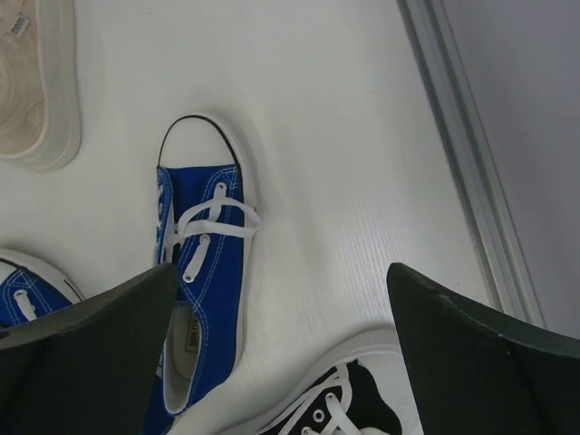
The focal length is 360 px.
[request] Which direction, right or left, must x grow across the image so that the beige shoe at [39, 103] gets a smaller x than the blue shoe at [208, 217]?
[A] left
[B] right
[reply] B
[request] With the camera turned upside down around its lens axis, which side of the black-and-white sneaker would the beige shoe at [39, 103] be on, left or right?
[A] left
[B] right
[reply] B
[request] In an unmirrored copy of the camera image, which side of the white sole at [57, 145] would the black-and-white sneaker appear on: left or right?
[A] right
[B] left
[reply] A
[request] When the white sole is dragged toward the photo's centre, which side of it trails, right or left?
[A] right
[B] left
[reply] B
[request] Measuring distance in pixels from the image's bottom edge, which of the blue shoe at [208, 217] or the white sole is closer?
[A] the blue shoe
[B] the white sole
[reply] A
